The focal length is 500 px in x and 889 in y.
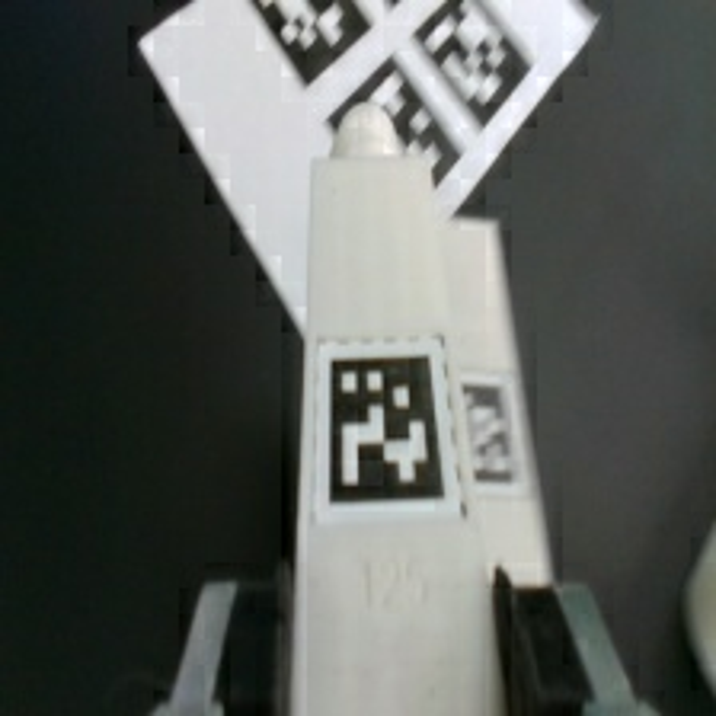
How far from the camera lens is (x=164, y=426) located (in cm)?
17.9

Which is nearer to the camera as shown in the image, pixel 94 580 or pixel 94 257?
pixel 94 580

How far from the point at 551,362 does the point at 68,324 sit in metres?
0.188

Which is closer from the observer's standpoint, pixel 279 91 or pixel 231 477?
pixel 231 477

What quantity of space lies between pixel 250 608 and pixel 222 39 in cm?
19.8

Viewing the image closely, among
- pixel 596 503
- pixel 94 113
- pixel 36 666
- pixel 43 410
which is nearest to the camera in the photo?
pixel 36 666

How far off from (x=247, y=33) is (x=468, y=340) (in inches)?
5.70

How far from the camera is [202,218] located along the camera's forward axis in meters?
0.209

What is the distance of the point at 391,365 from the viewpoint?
100 millimetres

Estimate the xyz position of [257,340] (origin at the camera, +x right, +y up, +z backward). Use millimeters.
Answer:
(-41, 3, -195)

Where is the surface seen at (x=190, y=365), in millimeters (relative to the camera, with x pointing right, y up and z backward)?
(-64, -3, -188)

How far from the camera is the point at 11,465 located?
0.167 metres

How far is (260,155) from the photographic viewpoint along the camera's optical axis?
22.4 cm

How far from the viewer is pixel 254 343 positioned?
19.4cm

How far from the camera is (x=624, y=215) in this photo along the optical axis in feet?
0.802

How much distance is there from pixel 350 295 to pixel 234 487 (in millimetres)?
87

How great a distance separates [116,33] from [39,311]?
89mm

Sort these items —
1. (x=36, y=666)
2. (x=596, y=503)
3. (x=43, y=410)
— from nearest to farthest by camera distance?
(x=36, y=666)
(x=43, y=410)
(x=596, y=503)

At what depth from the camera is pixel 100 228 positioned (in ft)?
0.656

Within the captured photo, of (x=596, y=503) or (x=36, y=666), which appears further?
(x=596, y=503)

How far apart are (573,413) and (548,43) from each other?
13.2 cm

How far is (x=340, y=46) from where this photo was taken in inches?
9.94

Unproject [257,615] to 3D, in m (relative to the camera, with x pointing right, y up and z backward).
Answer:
(-0.017, -0.024, -0.082)
